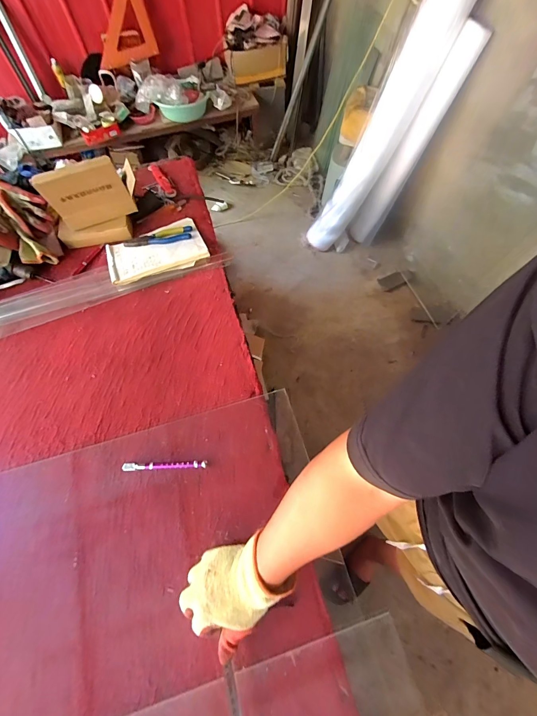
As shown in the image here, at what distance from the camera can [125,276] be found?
2.544ft

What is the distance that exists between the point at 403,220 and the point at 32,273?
6.493 ft

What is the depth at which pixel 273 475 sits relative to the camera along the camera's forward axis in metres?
0.601

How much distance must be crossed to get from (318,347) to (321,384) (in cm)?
22.8

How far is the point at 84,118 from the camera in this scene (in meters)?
1.931

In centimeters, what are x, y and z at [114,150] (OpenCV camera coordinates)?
(-110.4, -148.7, 213.0)

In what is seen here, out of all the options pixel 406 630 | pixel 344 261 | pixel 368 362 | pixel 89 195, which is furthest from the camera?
pixel 344 261

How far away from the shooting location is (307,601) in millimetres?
504

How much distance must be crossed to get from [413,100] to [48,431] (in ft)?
6.396

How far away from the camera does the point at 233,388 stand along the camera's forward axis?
0.668m

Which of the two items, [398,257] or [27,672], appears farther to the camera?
[398,257]

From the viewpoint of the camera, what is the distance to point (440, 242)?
202.3cm

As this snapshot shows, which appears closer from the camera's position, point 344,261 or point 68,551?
point 68,551

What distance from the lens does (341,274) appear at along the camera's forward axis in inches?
73.91

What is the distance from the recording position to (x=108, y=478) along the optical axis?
60.4 cm

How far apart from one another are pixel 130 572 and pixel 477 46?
209.1 cm

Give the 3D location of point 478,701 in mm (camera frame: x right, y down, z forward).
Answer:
(763, 1246, 1077)

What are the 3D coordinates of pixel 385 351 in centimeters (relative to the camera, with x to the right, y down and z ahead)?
(65.4, -3.7, 165.6)

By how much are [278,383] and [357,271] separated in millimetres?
909

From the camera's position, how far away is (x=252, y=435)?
2.066 ft

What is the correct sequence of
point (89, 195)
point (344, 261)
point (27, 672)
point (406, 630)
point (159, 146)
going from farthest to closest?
point (159, 146), point (344, 261), point (406, 630), point (89, 195), point (27, 672)

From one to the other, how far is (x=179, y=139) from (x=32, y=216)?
1.946 metres

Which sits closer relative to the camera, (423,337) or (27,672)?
(27,672)
